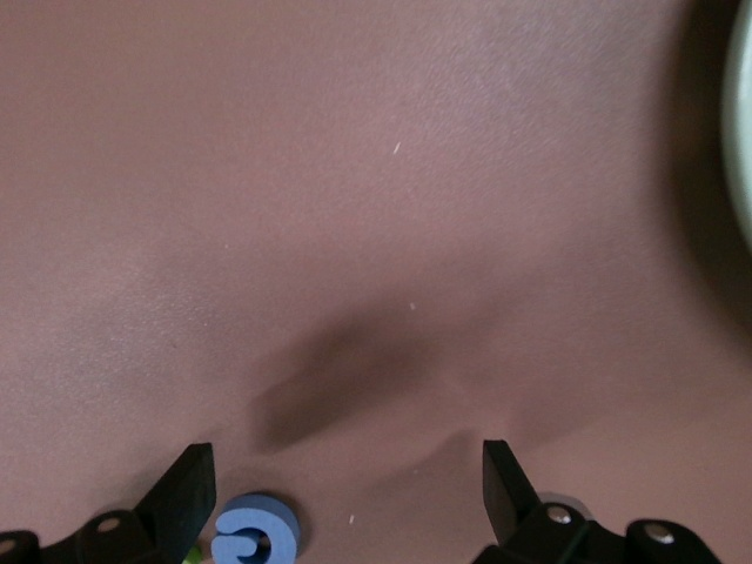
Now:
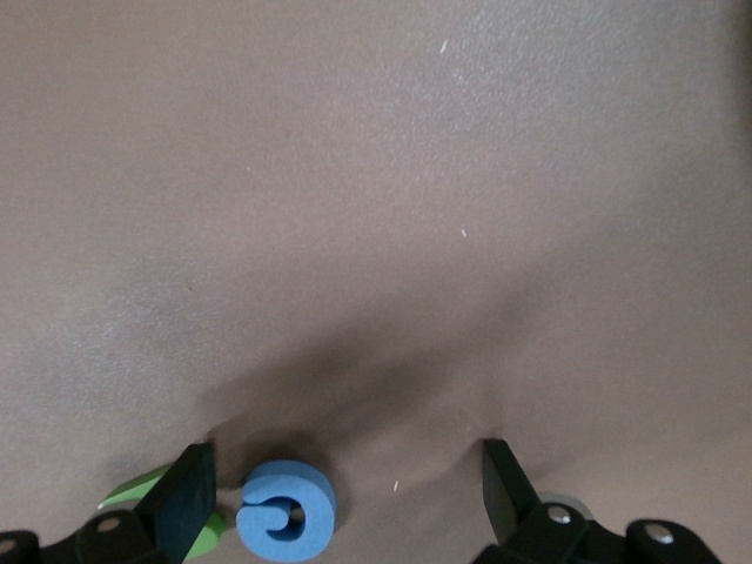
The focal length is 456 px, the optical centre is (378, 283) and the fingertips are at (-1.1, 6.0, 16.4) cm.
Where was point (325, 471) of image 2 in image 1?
[291, 504]
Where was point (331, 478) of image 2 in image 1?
[297, 510]
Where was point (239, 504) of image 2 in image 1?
[213, 534]
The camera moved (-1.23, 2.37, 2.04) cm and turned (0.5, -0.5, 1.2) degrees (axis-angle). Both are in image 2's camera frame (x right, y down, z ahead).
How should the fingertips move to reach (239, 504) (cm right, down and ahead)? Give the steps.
In image 1: (213, 534)
Lens distortion: small
With the camera's turn undone = (213, 534) rotated by (-0.5, 0.5, -1.2) degrees = (222, 542)
Shift in y = 542 - 504 = 38 px
Pixels from centre = 542 - 283 = 259 px
Depth = (focal length × move down - pixels from centre × move ahead) / shift = (456 × 2.37 - 259 × 2.04) / 38 = (1080.72 - 528.36) / 38 = 552.36 / 38 = 14.5 cm
Right of the camera = (x - centre x) × depth / focal length = (239 - 378) × 14.5 / 456 = -4.4 cm
Down from the camera = (y - centre y) × depth / focal length = (504 - 283) × 14.5 / 456 = 7.0 cm
Offset = (right, down, depth) - fingertips = (-4.4, 7.0, 14.5) - (-1.1, 6.0, 16.4) = (-3.3, 1.0, -1.9) cm
If I closed now, would that point be between the fingertips? maybe
